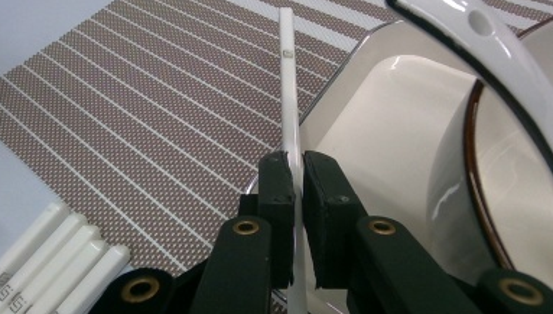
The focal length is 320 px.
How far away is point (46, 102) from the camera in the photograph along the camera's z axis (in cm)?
17.0

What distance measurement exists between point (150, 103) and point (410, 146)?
131 mm

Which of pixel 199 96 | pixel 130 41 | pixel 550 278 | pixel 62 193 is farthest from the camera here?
pixel 130 41

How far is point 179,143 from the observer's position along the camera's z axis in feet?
0.496

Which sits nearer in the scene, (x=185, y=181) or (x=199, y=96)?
(x=185, y=181)

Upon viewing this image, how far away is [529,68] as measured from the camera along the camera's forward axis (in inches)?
2.79

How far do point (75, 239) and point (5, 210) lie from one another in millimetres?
46

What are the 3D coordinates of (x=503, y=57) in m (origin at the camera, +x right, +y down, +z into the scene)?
(0.049, -0.022, 0.069)

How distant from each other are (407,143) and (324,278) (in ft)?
0.295

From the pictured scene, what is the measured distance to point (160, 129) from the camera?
156mm

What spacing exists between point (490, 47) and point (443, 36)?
0.035ft

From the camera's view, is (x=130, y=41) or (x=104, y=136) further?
(x=130, y=41)

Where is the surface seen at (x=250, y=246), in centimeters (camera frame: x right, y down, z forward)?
(-0.5, 1.8, 6.3)

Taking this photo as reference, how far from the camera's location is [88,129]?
0.159 m

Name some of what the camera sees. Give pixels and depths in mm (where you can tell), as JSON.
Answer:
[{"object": "white spoon handle", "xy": [469, 22], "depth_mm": 68}, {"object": "round white bowl", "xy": [534, 152]}, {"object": "single white chopstick", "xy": [289, 94], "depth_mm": 117}, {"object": "white square dish", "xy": [390, 130], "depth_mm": 147}]

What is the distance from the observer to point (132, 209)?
0.135m

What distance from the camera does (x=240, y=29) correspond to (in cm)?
19.2

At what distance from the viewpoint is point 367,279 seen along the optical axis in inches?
2.58
